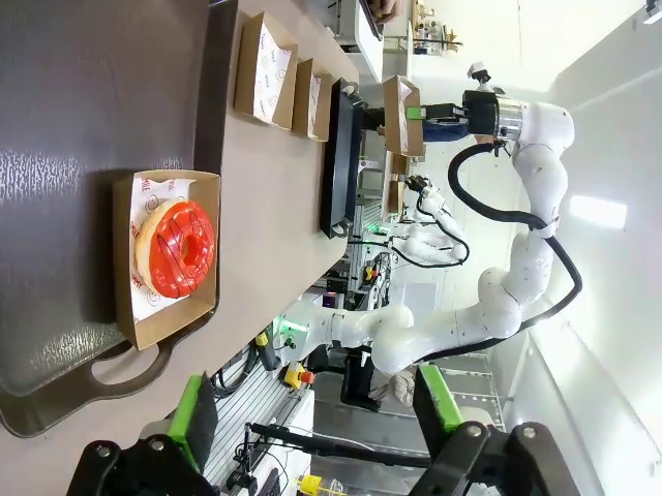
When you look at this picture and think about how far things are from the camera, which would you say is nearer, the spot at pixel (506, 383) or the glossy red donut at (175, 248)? The glossy red donut at (175, 248).
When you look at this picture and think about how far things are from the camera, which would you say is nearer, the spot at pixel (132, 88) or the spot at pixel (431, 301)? The spot at pixel (132, 88).
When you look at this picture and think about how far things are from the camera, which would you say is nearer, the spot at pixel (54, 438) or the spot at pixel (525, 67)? The spot at pixel (54, 438).
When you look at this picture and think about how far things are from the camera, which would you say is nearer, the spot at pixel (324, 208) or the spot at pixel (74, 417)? The spot at pixel (74, 417).
